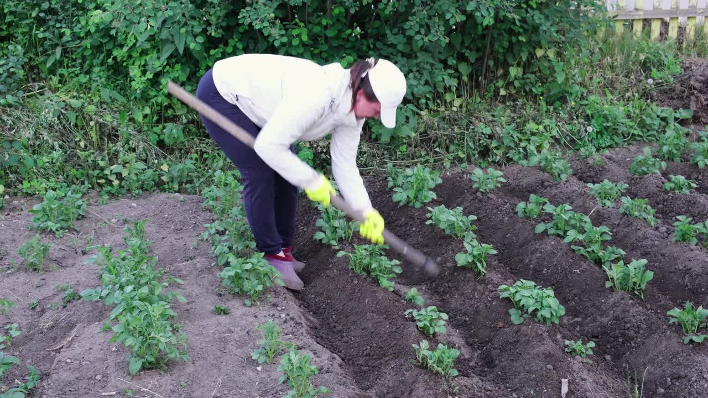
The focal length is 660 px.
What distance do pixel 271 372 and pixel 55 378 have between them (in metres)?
1.00

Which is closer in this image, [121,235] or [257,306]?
[257,306]

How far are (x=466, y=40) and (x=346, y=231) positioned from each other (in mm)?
2597

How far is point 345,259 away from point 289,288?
0.41 metres

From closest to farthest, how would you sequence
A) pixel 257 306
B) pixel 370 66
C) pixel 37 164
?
1. pixel 370 66
2. pixel 257 306
3. pixel 37 164

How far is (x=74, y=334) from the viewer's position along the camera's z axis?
3473 mm

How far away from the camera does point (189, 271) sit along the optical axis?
4.05 meters

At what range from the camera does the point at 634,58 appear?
7.28 m

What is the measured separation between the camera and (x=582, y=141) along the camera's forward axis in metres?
6.37

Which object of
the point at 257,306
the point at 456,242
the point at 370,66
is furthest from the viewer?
the point at 456,242

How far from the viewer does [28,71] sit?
245 inches

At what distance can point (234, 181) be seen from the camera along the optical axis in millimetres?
4957

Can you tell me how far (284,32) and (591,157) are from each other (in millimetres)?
2994

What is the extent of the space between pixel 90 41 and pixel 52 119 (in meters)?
0.80

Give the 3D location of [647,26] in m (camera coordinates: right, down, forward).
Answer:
(3.72, -2.19, 8.33)

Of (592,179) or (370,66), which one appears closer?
(370,66)

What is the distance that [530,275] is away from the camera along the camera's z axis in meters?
4.22

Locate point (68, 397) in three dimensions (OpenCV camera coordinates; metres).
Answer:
(-1.28, 0.89, 2.95)

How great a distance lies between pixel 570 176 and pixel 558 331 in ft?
7.87

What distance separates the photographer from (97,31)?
5949 millimetres

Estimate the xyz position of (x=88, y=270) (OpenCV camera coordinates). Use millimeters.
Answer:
(-1678, 452, 4156)

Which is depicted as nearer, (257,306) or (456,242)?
(257,306)

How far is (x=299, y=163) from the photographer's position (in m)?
3.09
